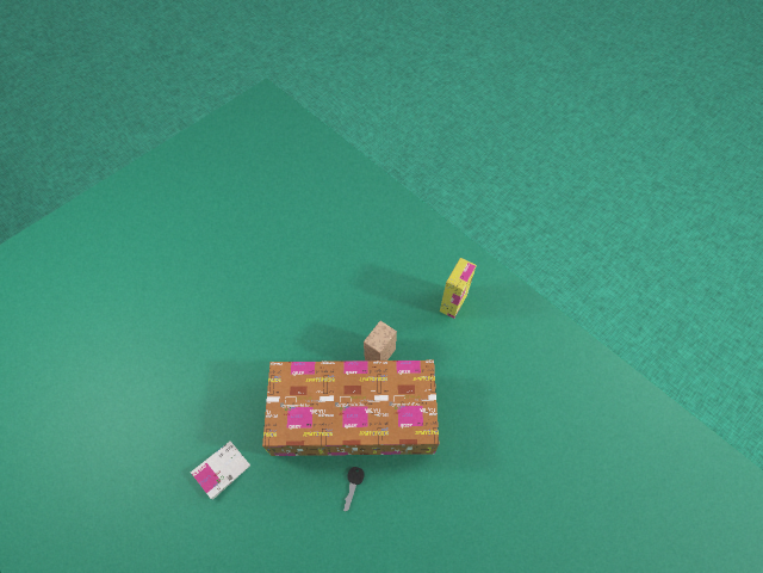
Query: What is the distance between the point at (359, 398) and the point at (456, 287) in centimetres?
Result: 19.6
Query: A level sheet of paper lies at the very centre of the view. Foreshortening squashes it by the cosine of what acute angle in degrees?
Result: 28
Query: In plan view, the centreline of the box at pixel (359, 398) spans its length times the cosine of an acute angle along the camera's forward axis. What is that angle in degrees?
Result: 89
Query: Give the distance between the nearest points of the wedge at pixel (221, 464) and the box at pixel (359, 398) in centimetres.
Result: 2.9
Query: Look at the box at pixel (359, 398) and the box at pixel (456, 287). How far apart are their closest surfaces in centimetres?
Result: 9.7
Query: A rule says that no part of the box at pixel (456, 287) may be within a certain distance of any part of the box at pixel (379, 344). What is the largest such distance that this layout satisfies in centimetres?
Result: 9.1
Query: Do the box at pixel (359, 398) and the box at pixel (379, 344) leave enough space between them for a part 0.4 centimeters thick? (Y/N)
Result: Y
